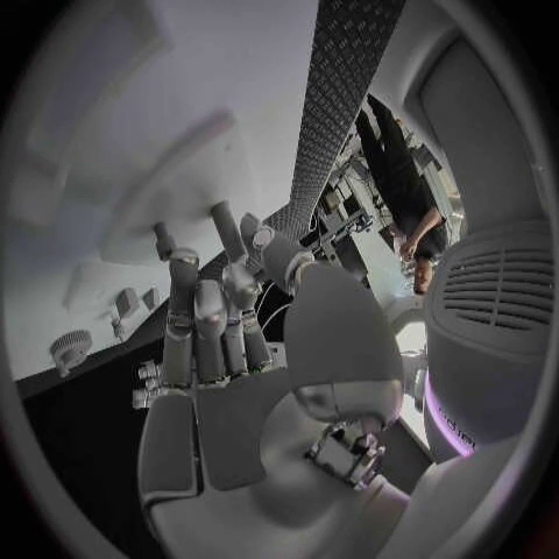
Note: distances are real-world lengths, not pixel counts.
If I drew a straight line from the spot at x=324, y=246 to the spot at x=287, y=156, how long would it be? approximately 114 centimetres
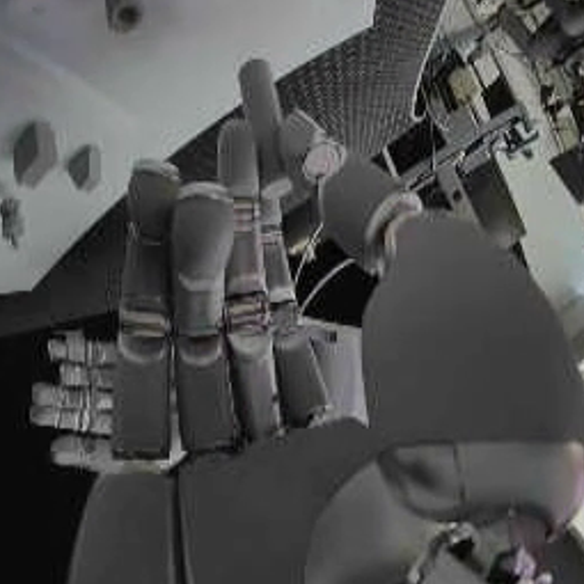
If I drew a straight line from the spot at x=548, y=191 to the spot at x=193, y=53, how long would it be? approximately 401 centimetres
